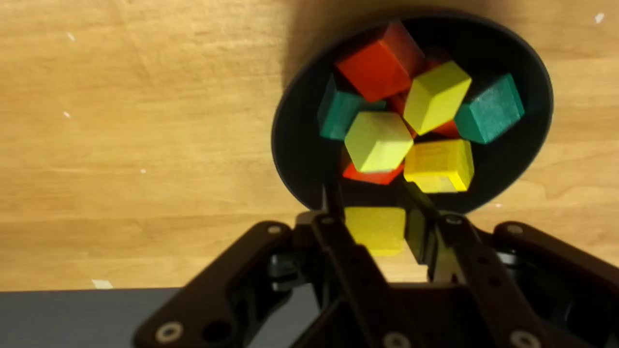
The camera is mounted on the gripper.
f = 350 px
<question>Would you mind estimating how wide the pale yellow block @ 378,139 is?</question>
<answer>0.047 metres</answer>
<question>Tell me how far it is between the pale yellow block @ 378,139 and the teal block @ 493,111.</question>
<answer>0.074 metres</answer>
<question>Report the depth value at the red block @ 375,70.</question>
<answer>0.209 metres</answer>
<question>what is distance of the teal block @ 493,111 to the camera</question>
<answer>0.222 metres</answer>
